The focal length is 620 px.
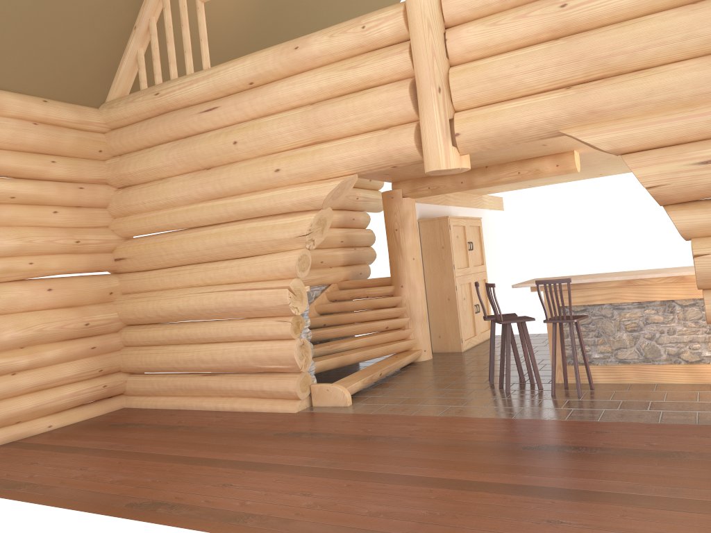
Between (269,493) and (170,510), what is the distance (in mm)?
752

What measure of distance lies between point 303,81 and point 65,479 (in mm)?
4924

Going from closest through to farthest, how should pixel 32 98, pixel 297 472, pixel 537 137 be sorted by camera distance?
pixel 297 472, pixel 537 137, pixel 32 98

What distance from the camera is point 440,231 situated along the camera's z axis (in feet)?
35.8

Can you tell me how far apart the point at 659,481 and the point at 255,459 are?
3394 millimetres

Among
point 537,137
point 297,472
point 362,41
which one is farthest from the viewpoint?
point 362,41

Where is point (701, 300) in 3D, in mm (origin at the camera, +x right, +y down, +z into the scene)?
(3843, 382, 6837)

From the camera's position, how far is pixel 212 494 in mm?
4928

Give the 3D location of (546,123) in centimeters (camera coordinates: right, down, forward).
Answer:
(183, -137, 590)

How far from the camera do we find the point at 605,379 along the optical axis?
24.0ft

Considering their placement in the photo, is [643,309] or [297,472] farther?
[643,309]

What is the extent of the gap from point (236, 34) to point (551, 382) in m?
7.41

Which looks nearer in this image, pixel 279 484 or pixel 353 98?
pixel 279 484

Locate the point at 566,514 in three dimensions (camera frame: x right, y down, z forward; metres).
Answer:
(1.33, 1.56, 3.88)

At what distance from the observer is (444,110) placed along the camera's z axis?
635 cm

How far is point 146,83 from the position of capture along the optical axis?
29.0 feet

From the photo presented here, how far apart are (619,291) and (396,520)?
14.5ft

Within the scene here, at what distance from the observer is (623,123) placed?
5.59 m

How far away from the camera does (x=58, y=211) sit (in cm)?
833

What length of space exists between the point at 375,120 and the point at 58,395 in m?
5.45

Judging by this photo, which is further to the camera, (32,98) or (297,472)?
(32,98)

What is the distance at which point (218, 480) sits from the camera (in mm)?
5253

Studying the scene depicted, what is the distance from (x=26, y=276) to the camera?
26.1 feet
